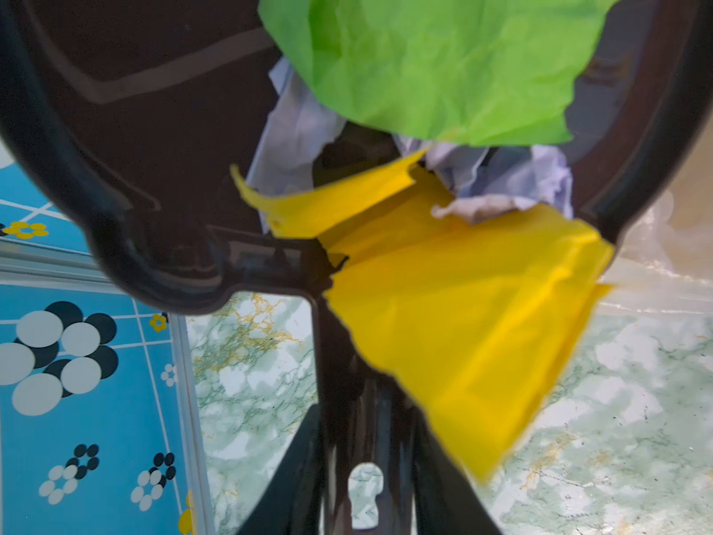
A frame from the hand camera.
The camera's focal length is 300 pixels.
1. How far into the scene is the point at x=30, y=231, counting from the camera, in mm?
About 392 mm
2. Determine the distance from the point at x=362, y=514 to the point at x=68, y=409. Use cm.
About 52.1 cm
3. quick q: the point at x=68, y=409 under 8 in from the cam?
No
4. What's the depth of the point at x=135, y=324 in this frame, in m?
About 0.537 m
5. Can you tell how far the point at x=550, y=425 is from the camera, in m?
About 0.329 m
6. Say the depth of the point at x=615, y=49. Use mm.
About 65 mm
